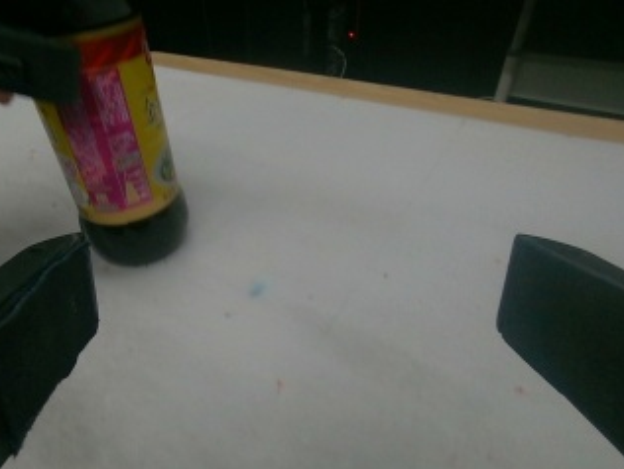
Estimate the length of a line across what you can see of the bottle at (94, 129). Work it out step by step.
Physical size ≈ 5.6 cm
Edge pixels: (51, 142), (161, 109)
Size in pixels = sqrt((161 - 51)^2 + (142 - 109)^2) = 115 px
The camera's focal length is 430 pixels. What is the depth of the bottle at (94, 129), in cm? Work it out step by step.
Depth = focal length * physical size / size in pixels = 430 * 5.6 / 115 = 20.9 cm
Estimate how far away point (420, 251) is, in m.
0.255
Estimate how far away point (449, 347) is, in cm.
20.2
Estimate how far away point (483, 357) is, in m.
0.197
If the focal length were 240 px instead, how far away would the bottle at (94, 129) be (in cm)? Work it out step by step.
Depth = focal length * physical size / size in pixels = 240 * 5.6 / 115 = 11.7 cm
